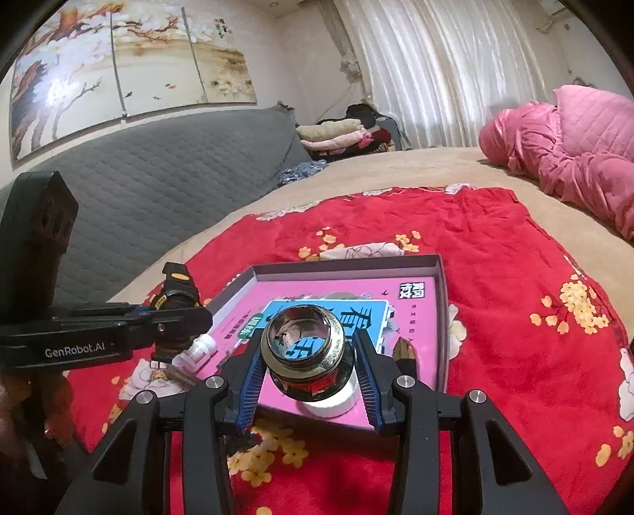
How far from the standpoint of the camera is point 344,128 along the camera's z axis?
1.640 meters

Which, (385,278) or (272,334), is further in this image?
(385,278)

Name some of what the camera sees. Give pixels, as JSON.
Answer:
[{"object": "shiny metal fitting", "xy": [307, 355]}]

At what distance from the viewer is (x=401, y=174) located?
86.8 cm

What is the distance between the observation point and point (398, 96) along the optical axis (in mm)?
1987

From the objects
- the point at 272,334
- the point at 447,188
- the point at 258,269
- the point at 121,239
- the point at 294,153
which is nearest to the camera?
the point at 272,334

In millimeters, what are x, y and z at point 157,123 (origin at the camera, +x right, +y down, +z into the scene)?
(-671, -644, 755)

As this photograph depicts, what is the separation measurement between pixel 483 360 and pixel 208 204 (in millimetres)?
1075

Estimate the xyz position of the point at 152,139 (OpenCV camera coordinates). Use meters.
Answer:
(-0.653, -0.541, 0.730)

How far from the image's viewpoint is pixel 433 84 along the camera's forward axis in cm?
174.5

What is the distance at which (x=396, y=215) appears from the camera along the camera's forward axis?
1.605 ft

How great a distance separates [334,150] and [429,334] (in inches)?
72.10

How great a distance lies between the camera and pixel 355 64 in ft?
6.282

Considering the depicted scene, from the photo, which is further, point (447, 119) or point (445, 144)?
point (445, 144)

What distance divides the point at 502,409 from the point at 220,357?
295mm

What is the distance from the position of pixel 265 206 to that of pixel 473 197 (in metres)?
0.723

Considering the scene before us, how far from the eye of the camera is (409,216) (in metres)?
0.473

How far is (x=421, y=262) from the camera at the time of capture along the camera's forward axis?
28.9 centimetres
